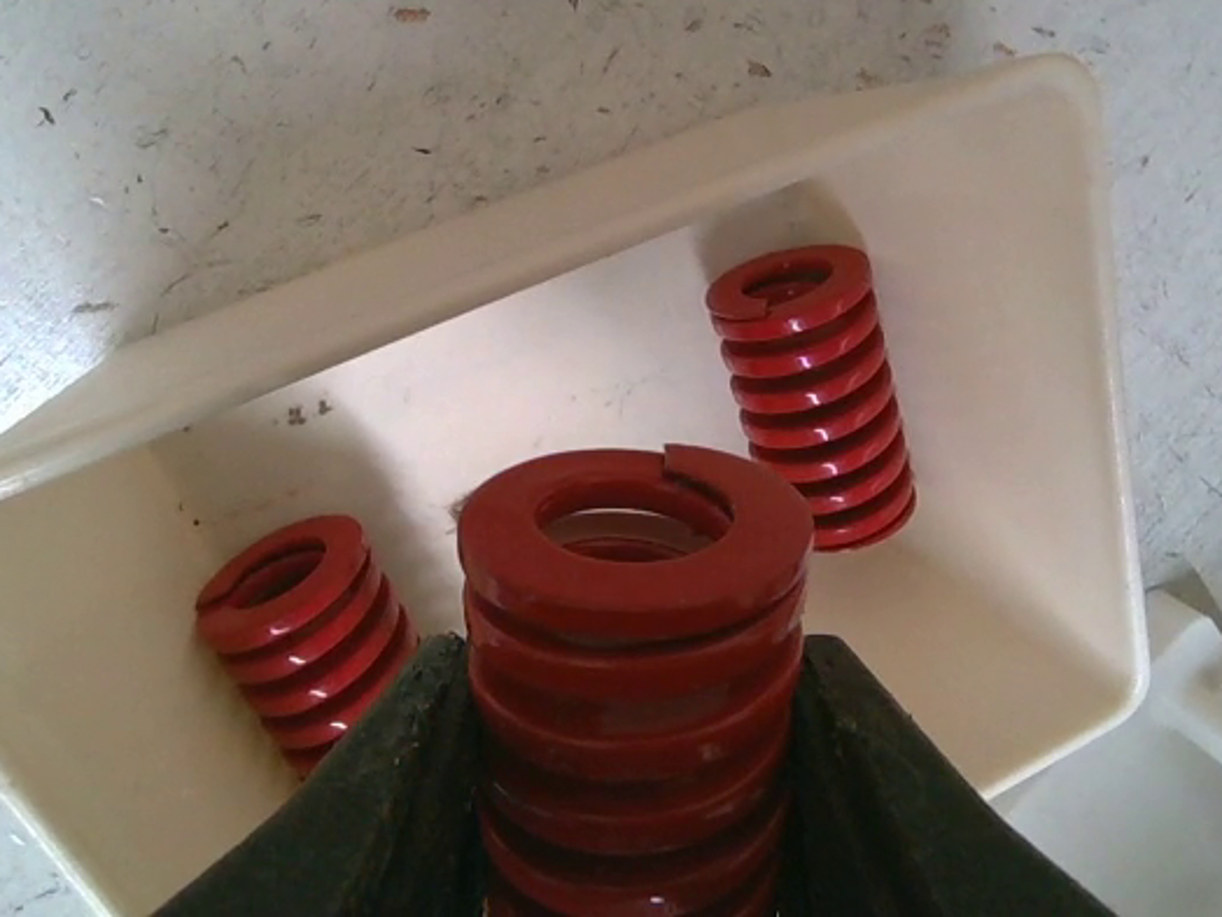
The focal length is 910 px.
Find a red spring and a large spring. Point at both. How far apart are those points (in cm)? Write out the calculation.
Red spring: pixel (635, 577), depth: about 7.6 cm
Large spring: pixel (796, 323), depth: about 15.3 cm
Difference in the image plane: about 3.7 cm
Depth difference = 15.3 - 7.6 = 7.7 cm
Straight-line distance = sqrt(difference in the image plane^2 + depth difference^2) = sqrt(3.7^2 + 7.7^2) = 8.5 cm
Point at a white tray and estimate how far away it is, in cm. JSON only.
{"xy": [537, 323], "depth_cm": 16.6}
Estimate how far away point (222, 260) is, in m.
0.150
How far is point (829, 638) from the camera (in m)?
0.086
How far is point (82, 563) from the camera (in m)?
0.121
